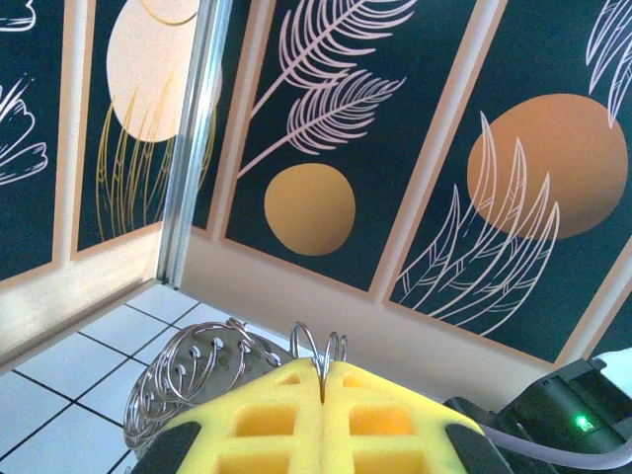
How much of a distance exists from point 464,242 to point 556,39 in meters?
0.330

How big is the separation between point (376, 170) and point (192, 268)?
1.452ft

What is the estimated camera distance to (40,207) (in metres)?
0.496

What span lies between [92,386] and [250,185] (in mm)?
419

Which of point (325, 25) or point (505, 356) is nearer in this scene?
point (325, 25)

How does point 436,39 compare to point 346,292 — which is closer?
point 436,39

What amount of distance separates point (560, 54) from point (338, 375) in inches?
26.31

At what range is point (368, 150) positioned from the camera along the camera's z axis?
2.215 ft

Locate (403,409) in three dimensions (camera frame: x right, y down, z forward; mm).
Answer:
(16, 31, 70)

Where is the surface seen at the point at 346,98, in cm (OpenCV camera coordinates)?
(5.4, -23.8, 65.9)

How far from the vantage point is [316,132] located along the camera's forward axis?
0.689 meters

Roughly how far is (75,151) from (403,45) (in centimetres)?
50.6

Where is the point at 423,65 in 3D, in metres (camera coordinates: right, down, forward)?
(0.173, -0.275, 0.615)

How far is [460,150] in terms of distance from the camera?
63.7 centimetres

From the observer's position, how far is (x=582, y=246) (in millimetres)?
630

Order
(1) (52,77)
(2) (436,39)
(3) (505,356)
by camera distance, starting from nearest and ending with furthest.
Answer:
1. (1) (52,77)
2. (2) (436,39)
3. (3) (505,356)

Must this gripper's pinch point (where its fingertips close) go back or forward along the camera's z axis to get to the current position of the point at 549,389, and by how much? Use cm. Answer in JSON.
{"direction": "forward", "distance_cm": 19.8}

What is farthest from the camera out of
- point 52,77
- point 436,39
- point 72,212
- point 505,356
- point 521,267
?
point 505,356

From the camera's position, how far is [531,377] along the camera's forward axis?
712mm

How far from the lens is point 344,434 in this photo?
0.061 meters

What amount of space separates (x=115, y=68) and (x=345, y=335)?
0.599 metres

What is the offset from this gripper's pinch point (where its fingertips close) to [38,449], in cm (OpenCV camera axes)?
(-30.0, 19.3, 32.5)

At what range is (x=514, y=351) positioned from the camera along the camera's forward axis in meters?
0.706

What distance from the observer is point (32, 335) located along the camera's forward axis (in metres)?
0.553

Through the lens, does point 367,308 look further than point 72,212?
Yes

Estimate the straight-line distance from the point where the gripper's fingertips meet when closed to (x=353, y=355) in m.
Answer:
0.731

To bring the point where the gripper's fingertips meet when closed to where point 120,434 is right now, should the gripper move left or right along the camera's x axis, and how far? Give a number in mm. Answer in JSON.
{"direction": "left", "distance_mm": 231}
